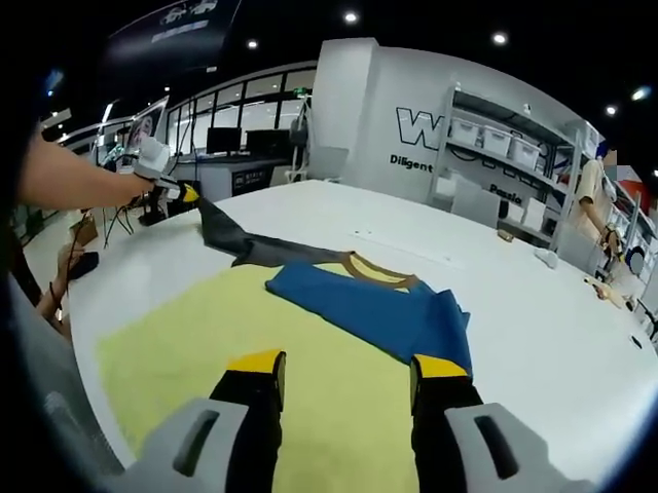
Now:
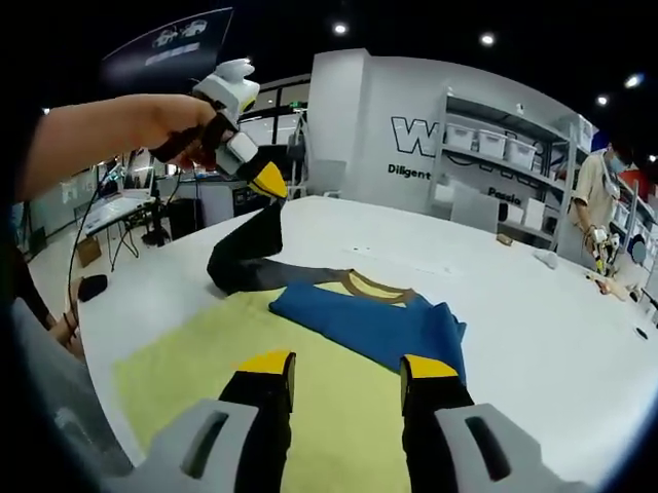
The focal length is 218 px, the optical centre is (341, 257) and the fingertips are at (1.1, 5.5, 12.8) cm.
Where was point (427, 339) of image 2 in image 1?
[431, 327]
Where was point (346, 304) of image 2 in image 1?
[347, 286]
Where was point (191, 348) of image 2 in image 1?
[182, 325]
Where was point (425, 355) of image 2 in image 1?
[434, 353]
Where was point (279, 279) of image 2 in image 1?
[276, 257]
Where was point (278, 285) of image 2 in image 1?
[275, 262]
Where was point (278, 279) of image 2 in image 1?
[275, 257]
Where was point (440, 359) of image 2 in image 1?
[449, 358]
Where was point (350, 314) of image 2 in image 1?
[350, 297]
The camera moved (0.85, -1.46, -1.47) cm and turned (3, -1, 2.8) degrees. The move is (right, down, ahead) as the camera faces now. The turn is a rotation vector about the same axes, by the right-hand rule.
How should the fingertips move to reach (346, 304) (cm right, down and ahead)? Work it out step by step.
Match in image 1: (347, 286)
Lens distortion: small
With the camera's turn undone = (347, 286) rotated by (-3, 1, -2.8) degrees = (353, 297)
Shift in x = 353 - 346 = 7 px, too small to triangulate
Estimated depth ≈ 32.6 cm
Right of the camera ≈ 0.9 cm
Down from the camera ≈ 7.1 cm
From the fingertips = (right, down, depth) - fingertips = (0.9, 7.1, 32.6) - (1.1, 5.5, 12.8) = (-0.2, 1.6, 19.8) cm
Between the fingers? no
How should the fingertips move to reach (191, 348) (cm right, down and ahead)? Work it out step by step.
Match in image 1: (182, 325)
Lens distortion: too large to triangulate
Estimated depth ≈ 21.0 cm
Right of the camera ≈ -19.0 cm
Down from the camera ≈ 11.5 cm
From the fingertips = (right, down, depth) - fingertips = (-19.0, 11.5, 21.0) - (1.1, 5.5, 12.8) = (-20.1, 6.0, 8.2) cm
Between the fingers? no
